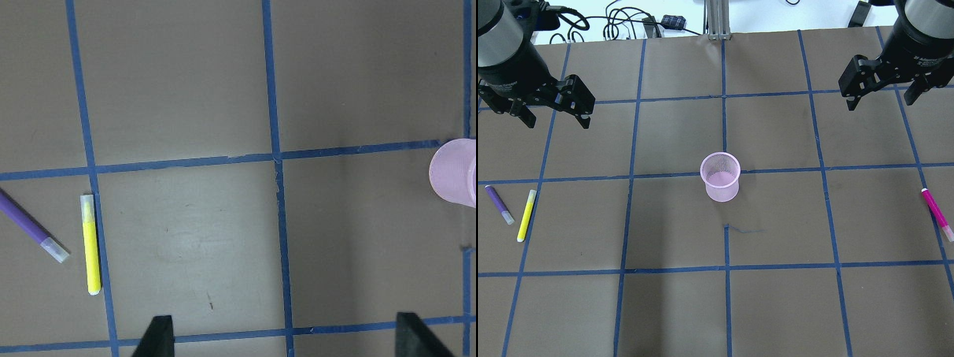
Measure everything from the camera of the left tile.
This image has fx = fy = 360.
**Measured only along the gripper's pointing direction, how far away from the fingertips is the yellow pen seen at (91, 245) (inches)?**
approx. 12.2 inches

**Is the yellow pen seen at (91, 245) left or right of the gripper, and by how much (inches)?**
8.9 inches to the left

